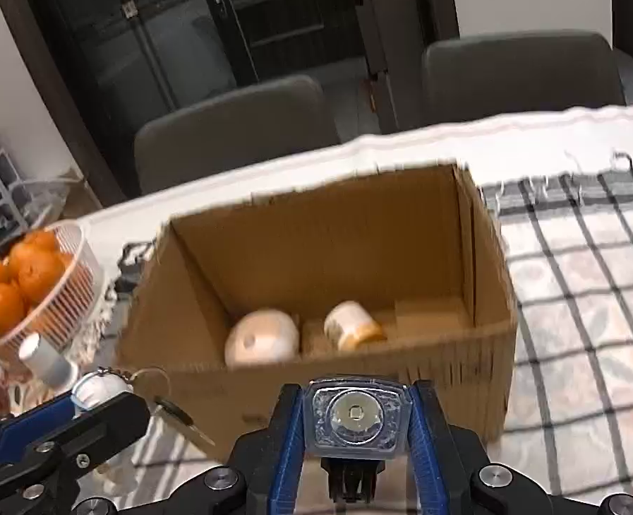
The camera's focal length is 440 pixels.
**Question:** Which is nearer to the camera, would you say: the surface at [576, 434] or the surface at [53, 504]?
A: the surface at [53, 504] B: the surface at [576, 434]
**Answer:** A

**Question:** What's the distance to the surface at [435, 105] from the camera position?
A: 209.1 centimetres B: 66.3 centimetres C: 117.8 centimetres
**Answer:** B

**Question:** Camera distance of the surface at [389, 20]?
A: 142.8 centimetres B: 241.6 centimetres C: 408.9 centimetres
**Answer:** A

